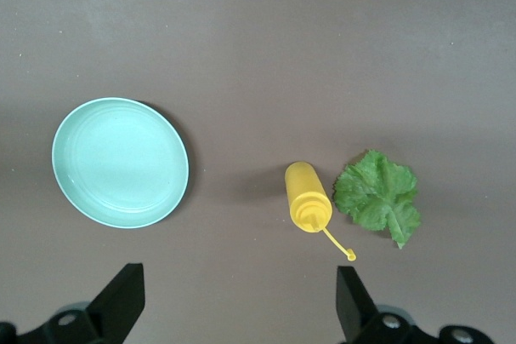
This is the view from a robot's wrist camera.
To back off from the green lettuce leaf, should the gripper head left or right in the camera's view? left
Which vertical edge of the frame is not the closest one to the green lettuce leaf, right or left? left
